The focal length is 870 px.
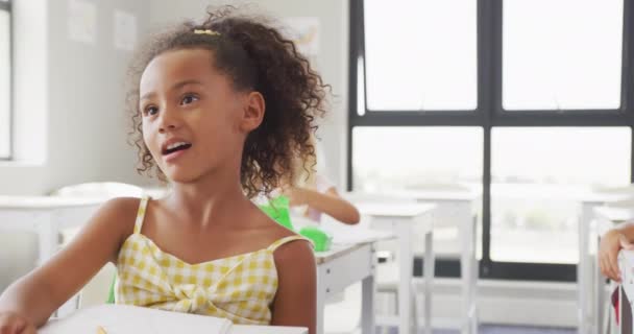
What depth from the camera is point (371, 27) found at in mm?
5438

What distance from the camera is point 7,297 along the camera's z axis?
0.86 m

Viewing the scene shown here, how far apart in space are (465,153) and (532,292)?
0.93 m

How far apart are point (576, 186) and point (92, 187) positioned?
112 inches

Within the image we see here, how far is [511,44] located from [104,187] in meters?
2.54

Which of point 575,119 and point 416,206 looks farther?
point 575,119

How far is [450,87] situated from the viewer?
5.35 metres

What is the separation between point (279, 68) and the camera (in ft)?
3.63

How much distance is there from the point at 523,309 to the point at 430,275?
148cm

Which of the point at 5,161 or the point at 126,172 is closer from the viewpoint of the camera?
the point at 5,161

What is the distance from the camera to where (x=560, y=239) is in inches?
207

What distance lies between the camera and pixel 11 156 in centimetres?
447

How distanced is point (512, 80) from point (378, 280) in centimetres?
209

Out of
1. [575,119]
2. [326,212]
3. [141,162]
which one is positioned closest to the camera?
[141,162]

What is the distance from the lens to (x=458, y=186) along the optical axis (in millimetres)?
4754

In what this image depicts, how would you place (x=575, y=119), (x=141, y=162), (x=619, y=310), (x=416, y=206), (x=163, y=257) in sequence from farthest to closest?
1. (x=575, y=119)
2. (x=416, y=206)
3. (x=619, y=310)
4. (x=141, y=162)
5. (x=163, y=257)

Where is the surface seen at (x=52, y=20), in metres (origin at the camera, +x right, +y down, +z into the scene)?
(-1.36, -0.75, 4.46)

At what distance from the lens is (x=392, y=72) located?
5438 millimetres

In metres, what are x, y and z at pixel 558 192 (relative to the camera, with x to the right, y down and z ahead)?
(1.46, 0.16, 5.26)

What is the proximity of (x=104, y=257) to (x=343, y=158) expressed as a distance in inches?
175

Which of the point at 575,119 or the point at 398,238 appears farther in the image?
the point at 575,119

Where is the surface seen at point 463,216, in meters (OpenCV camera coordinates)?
(0.73, 0.25, 4.34)

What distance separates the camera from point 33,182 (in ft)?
14.3
